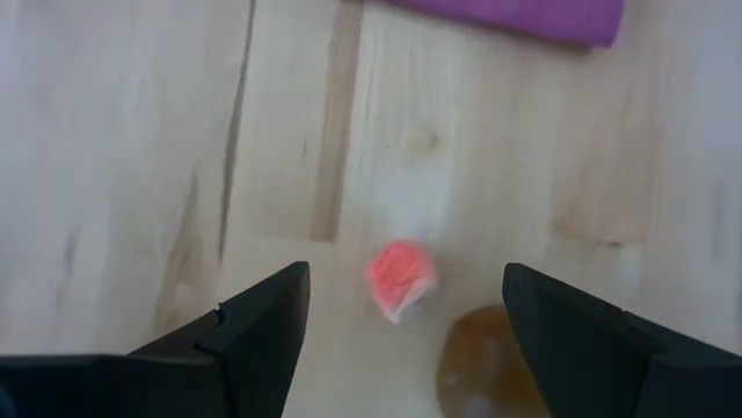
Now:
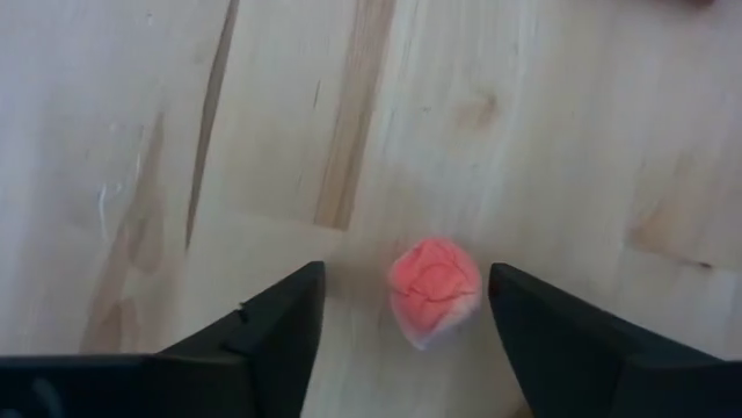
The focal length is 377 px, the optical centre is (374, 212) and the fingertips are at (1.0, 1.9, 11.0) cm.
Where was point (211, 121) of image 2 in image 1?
[231, 175]
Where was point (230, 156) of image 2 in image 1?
[246, 198]
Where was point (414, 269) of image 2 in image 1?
[386, 264]
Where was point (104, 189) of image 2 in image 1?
[159, 230]
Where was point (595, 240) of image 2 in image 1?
[526, 233]
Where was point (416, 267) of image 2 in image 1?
[385, 262]
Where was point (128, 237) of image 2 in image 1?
[177, 262]
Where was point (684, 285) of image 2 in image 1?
[601, 260]
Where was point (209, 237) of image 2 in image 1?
[235, 257]
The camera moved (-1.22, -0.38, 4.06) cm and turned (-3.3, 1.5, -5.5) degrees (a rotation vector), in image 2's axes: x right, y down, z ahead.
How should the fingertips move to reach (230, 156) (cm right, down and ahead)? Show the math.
In image 1: (246, 198)
Lens distortion: small
With the camera's turn undone = (246, 198) rotated by (3.3, -1.5, 5.5) degrees = (237, 163)
Shift in x = 237 - 230 = 7 px, too small to triangulate
Estimated depth ≈ 11.4 cm
Right of the camera = (x - centre x) · depth / focal length = (230 - 374) · 11.4 / 377 = -4.4 cm
Down from the camera = (y - centre y) · depth / focal length = (156 - 212) · 11.4 / 377 = -1.7 cm
Offset = (right, down, depth) - fingertips = (-4.4, -1.7, 11.4) - (1.0, 1.9, 11.0) = (-5.4, -3.6, 0.4) cm
Would the fingertips close on that exact spot? no
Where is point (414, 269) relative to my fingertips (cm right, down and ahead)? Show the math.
In image 1: (386, 264)
Lens distortion: small
With the camera's turn undone = (386, 264) rotated by (3.3, -1.5, 5.5) degrees = (372, 242)
Shift in x = 372 - 414 = -42 px
Pixels from centre = 372 - 374 = -2 px
Depth = (focal length · move right - pixels from centre · move ahead) / shift = (377 · (-1.22) - (-2) · 4.06) / (-42) = (-459.94 - (-8.12)) / (-42) = -451.82 / (-42) = 10.8 cm
Right of the camera = (x - centre x) · depth / focal length = (414 - 374) · 10.8 / 377 = 1.1 cm
Down from the camera = (y - centre y) · depth / focal length = (269 - 212) · 10.8 / 377 = 1.6 cm
Offset = (right, down, depth) - fingertips = (1.1, 1.6, 10.8) - (1.0, 1.9, 11.0) = (0.1, -0.3, -0.2) cm
Would the fingertips close on that exact spot? yes
